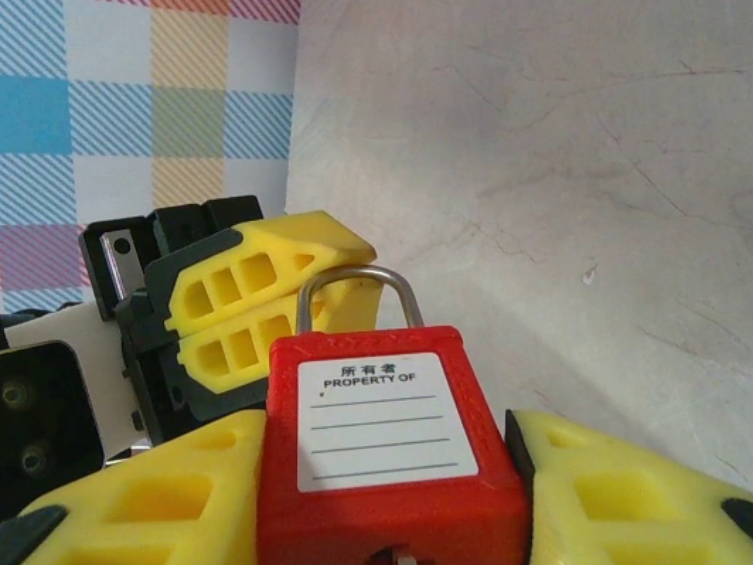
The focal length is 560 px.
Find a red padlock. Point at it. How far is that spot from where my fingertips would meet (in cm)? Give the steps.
Where the fingertips would meet: at (390, 444), depth ≈ 9.3 cm
Red padlock: at (389, 473), depth ≈ 8.0 cm
Ahead = object depth − fingertip depth = 8.0 − 9.3 = -1.3 cm
Right of the fingertips ≈ 0.0 cm
Down from the fingertips ≈ 0.0 cm
Straight-line distance = √(ahead² + right² + down²) = √((-1.3)² + 0.0² + 0.0²) = 1.3 cm
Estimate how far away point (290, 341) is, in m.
0.108
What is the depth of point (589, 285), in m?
0.246
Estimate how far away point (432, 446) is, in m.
0.085
